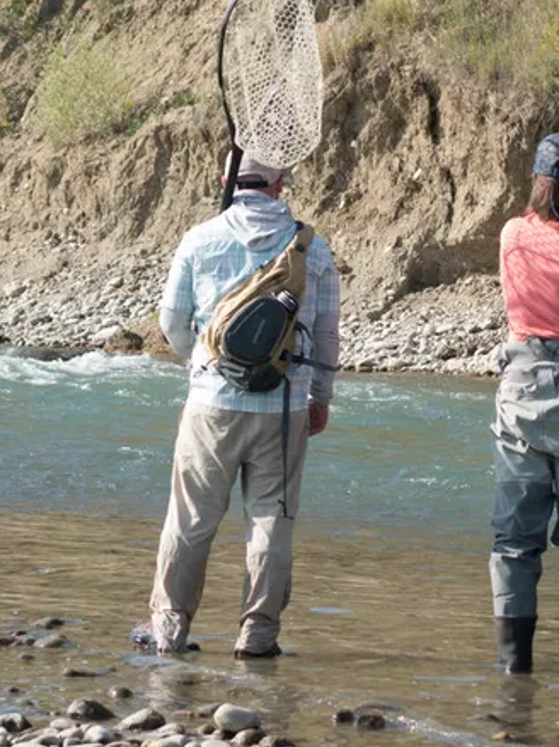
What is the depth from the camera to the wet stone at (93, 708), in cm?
775.4
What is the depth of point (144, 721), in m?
7.581
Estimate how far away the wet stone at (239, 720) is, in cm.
760.6
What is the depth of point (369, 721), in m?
7.748
